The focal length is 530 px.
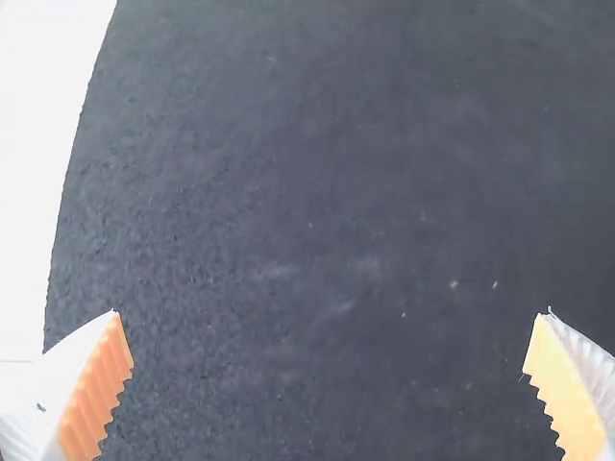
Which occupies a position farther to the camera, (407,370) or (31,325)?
(31,325)

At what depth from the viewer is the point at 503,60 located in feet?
1.287

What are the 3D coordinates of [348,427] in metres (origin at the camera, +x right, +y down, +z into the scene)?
(0.010, 0.107, 0.287)

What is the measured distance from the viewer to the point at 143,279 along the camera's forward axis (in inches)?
13.38

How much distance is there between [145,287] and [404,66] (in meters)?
0.255

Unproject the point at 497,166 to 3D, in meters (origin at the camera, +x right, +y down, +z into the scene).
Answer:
(0.115, -0.051, 0.349)

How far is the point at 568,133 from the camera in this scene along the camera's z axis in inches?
14.00

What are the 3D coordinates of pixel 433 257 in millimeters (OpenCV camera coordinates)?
(64, 11, 326)

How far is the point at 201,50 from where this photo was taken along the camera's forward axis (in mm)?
432

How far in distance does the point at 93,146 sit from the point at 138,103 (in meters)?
0.054

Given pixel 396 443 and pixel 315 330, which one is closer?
pixel 396 443

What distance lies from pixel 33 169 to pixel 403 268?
0.344 meters

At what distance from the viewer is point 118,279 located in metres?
0.343

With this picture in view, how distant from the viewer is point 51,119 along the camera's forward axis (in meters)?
0.439

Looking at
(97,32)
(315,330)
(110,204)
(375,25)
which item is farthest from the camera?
(97,32)

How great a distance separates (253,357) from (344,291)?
0.069m

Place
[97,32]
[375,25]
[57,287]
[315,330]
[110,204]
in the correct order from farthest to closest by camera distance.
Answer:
1. [97,32]
2. [375,25]
3. [110,204]
4. [57,287]
5. [315,330]

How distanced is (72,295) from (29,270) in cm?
7.1

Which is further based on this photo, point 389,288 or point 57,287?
point 57,287

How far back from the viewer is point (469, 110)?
372 mm

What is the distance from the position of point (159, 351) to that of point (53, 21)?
1.523 ft

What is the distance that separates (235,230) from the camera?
34.8 centimetres

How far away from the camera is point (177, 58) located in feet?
1.418
